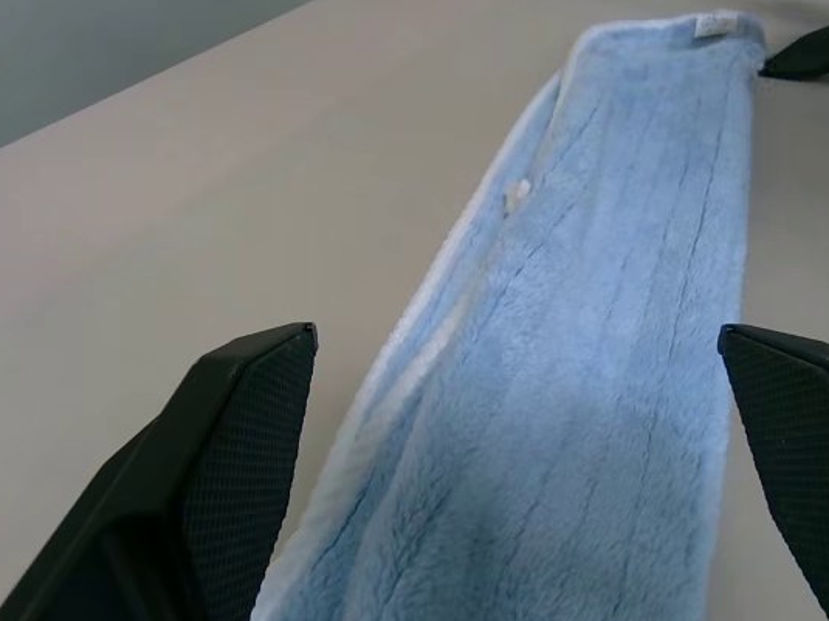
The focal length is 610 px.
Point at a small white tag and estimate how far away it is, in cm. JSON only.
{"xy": [718, 24], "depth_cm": 31.1}
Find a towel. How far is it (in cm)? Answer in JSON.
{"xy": [513, 507], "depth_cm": 15.1}
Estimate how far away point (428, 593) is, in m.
0.135
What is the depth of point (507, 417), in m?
0.169
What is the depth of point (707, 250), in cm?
20.9
